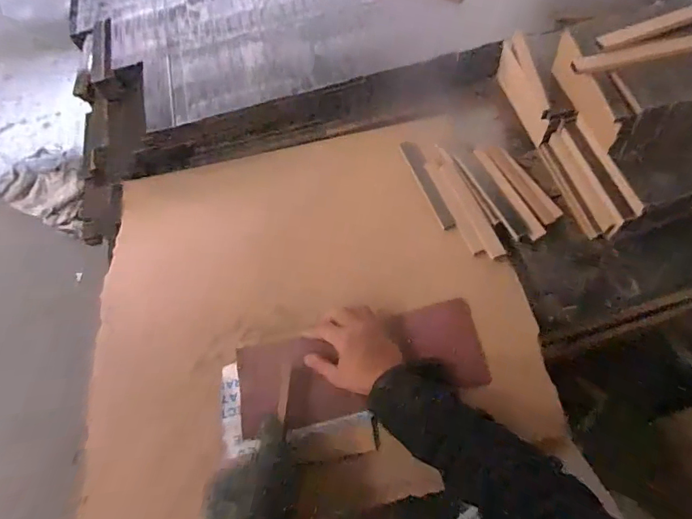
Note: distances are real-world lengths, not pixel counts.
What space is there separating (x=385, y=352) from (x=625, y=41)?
0.505m

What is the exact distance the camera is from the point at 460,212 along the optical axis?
2.012 feet

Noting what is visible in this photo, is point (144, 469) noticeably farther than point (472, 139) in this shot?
No

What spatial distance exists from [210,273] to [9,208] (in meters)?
1.168

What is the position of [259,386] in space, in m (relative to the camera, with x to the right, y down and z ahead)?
(-0.108, 0.162, 0.553)

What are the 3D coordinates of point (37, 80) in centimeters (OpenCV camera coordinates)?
(-116.9, -68.5, 175.1)

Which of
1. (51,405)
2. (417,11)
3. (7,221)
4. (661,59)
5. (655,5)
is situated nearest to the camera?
(661,59)

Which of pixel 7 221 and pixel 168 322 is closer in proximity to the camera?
pixel 168 322

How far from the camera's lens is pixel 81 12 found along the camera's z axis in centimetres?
100.8

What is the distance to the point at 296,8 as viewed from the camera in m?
0.793

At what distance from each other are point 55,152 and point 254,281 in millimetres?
1238

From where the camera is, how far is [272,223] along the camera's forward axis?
0.671m

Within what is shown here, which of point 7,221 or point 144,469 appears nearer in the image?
point 144,469

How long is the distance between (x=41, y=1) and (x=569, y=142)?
211.1 centimetres

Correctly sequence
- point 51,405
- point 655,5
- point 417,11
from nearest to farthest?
point 655,5
point 417,11
point 51,405

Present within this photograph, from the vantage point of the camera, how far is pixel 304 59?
72.6cm

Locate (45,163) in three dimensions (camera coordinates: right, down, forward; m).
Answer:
(-0.941, -0.304, 1.445)

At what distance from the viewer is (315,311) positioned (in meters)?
0.611

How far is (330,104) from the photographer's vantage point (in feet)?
2.376

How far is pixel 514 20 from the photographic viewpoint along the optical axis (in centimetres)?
68.0

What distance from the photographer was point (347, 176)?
0.672 meters

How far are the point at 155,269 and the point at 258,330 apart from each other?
190mm

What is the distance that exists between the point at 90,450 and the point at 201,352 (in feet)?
0.534
